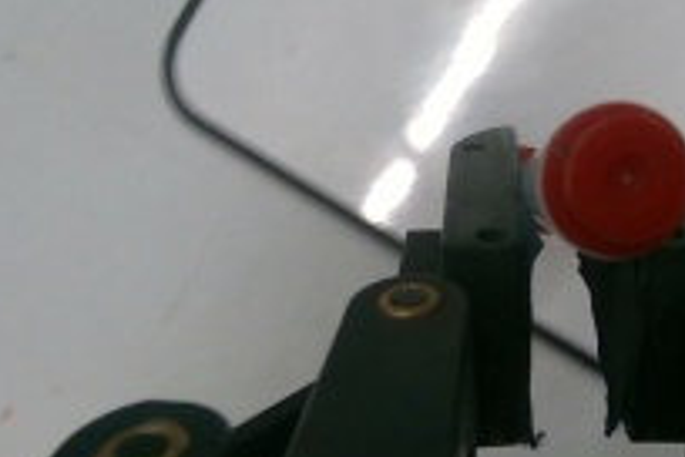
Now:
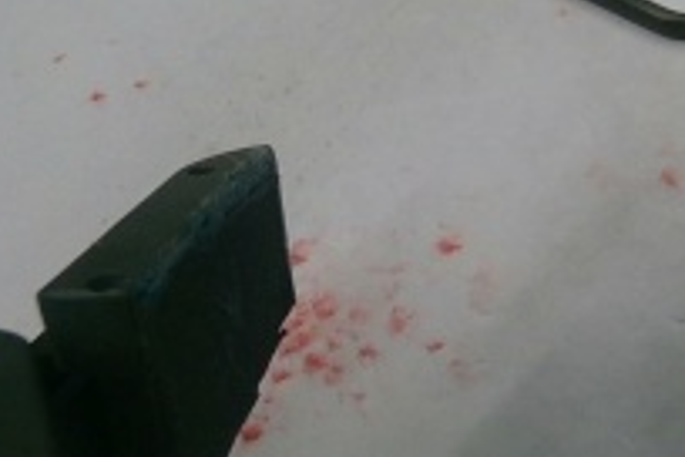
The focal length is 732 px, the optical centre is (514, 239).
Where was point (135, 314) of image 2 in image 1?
on the gripper
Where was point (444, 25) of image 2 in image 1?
hidden
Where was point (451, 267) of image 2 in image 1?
out of view
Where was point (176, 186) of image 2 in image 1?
on the gripper
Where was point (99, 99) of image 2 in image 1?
out of view
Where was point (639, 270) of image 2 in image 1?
out of view
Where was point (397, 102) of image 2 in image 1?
out of view
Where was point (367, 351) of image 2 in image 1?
out of view
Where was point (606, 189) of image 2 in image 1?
out of view
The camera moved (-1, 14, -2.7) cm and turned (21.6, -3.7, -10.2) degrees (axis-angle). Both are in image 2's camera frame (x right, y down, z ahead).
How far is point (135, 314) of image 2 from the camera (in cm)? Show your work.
Match in image 1: it moves with the camera, so can't triangulate
Depth ≈ 6.9 cm
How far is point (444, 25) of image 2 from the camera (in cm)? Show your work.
Match in image 1: hidden, so can't triangulate
Depth ≈ 17.7 cm
